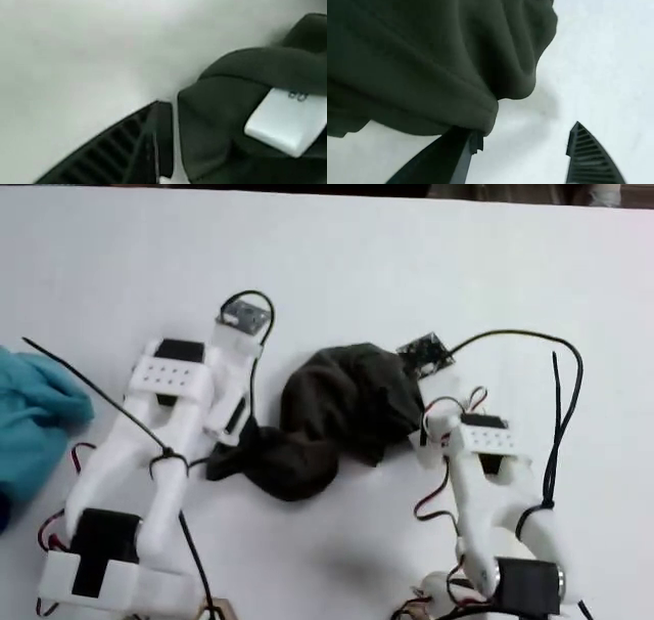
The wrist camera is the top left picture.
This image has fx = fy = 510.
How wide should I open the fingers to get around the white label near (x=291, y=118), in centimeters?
About 1.5 centimeters.
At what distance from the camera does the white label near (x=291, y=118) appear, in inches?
It's roughly 4.6 inches from the lens.
